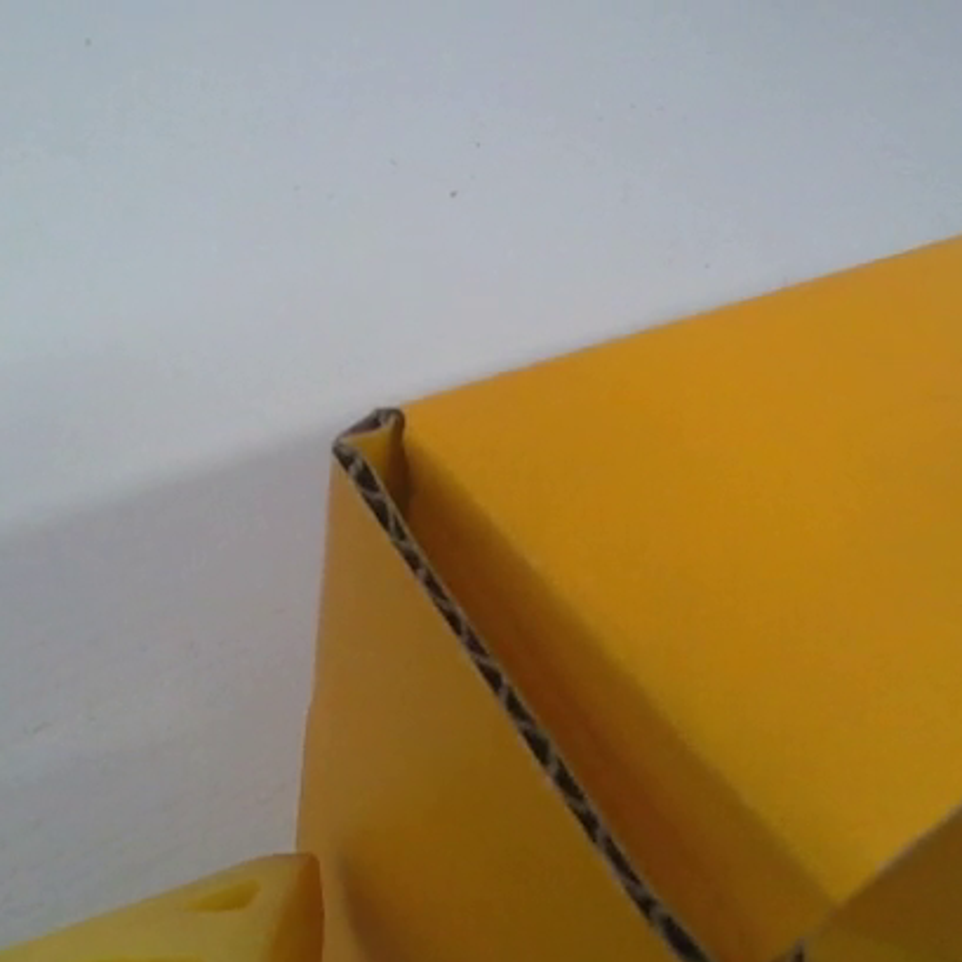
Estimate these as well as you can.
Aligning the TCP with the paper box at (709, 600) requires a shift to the right.
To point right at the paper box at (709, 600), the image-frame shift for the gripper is up.
